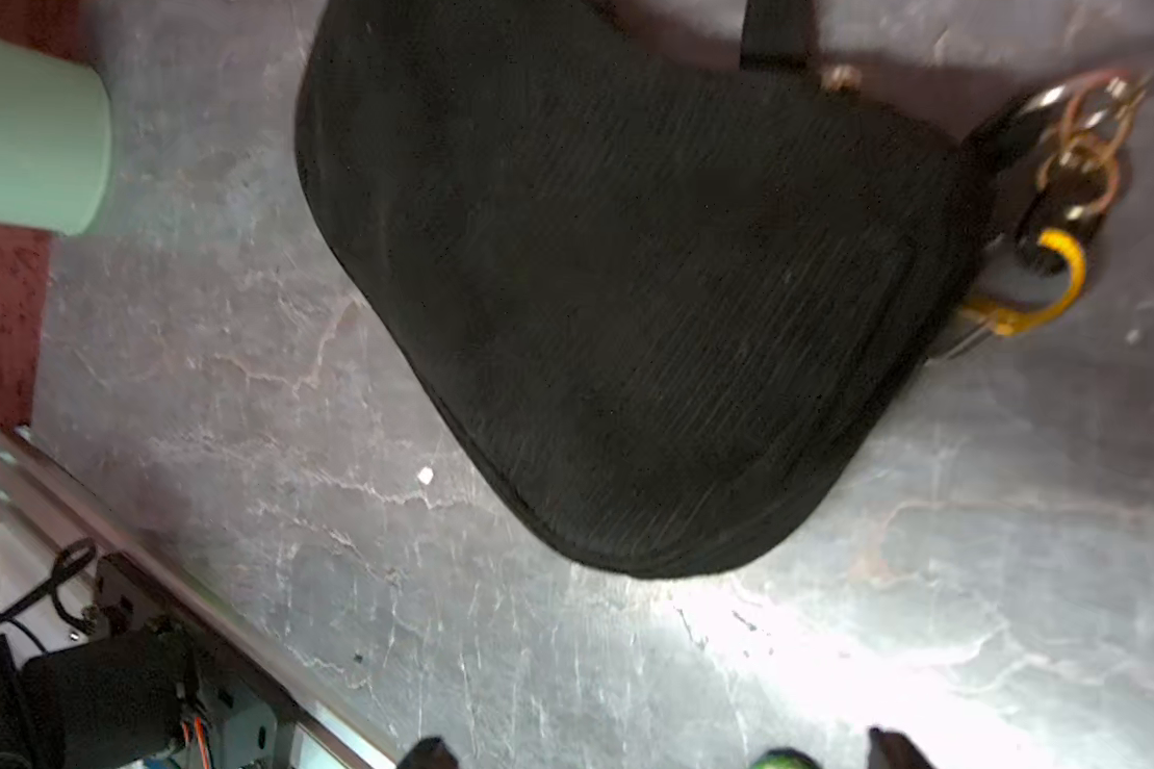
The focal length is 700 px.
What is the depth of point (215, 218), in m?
0.385
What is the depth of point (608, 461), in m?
0.192
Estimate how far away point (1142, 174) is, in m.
0.171
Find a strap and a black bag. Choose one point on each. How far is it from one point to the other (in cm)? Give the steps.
Strap: pixel (777, 34), depth ≈ 20.9 cm
Black bag: pixel (659, 259), depth ≈ 19.7 cm
Difference across the image ≈ 7.4 cm
Depth difference = 20.9 − 19.7 = 1.2 cm
Distance = √(difference across the image² + depth difference²) = √(7.4² + 1.2²) = 7.5 cm
